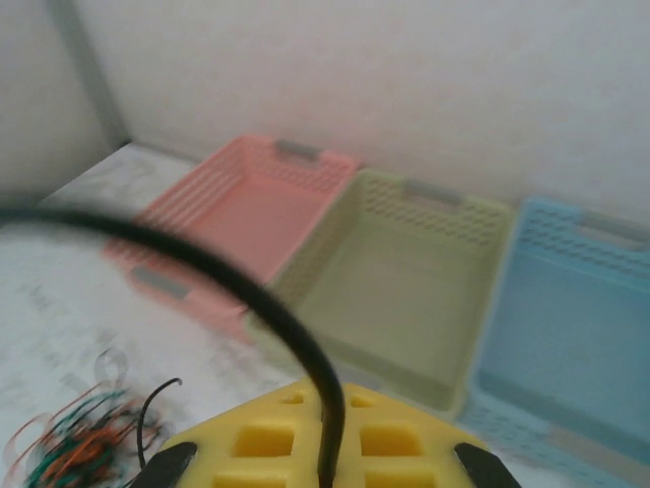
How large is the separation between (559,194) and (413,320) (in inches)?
9.43

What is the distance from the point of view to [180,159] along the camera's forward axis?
739 mm

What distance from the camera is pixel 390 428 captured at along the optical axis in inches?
2.80

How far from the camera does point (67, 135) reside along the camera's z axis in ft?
2.41

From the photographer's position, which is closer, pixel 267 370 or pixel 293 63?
pixel 267 370

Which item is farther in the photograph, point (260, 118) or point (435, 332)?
point (260, 118)

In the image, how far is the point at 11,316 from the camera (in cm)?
50.0

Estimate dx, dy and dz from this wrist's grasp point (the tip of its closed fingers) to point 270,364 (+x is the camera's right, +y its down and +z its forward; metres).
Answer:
(-0.060, 0.092, 0.343)

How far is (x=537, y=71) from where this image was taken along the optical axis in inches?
16.21

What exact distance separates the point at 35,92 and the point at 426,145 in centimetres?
64.7

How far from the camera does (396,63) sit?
0.47m

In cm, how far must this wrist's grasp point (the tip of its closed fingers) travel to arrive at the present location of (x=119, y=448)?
36.9

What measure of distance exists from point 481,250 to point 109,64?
701 millimetres

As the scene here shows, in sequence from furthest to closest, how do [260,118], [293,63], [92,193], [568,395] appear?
[92,193] → [260,118] → [293,63] → [568,395]

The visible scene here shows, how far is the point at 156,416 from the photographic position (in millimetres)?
406

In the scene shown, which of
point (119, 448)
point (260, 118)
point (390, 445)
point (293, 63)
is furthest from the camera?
point (260, 118)

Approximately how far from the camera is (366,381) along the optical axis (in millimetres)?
344

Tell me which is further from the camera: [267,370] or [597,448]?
[267,370]

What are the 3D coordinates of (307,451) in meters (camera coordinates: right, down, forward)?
(-0.003, 0.032, 0.062)

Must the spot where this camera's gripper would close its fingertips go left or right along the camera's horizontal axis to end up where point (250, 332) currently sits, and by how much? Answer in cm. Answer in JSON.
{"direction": "left", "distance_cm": 7.1}

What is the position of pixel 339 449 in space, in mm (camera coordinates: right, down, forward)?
(2, 31, 61)

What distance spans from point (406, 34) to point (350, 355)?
362 mm

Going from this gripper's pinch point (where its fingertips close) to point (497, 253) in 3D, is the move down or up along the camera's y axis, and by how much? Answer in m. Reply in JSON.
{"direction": "up", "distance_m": 0.028}

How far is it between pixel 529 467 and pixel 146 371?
39.7 centimetres

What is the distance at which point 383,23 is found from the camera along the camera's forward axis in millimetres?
447

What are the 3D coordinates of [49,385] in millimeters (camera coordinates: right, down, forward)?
(-300, 151, 432)

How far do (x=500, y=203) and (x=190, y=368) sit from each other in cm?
41.3
